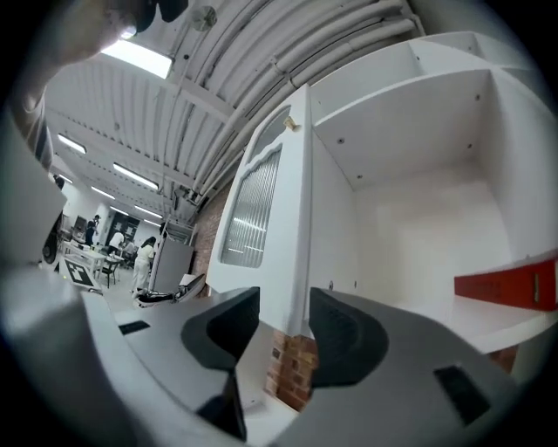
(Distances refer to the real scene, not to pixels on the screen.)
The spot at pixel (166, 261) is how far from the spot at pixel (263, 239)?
Around 2.346 m
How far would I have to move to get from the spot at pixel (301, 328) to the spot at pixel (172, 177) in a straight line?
Around 3.317 m
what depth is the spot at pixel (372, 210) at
Around 0.314 m
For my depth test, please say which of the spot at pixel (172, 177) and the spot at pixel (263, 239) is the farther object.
The spot at pixel (172, 177)
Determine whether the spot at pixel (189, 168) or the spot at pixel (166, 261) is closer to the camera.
The spot at pixel (166, 261)
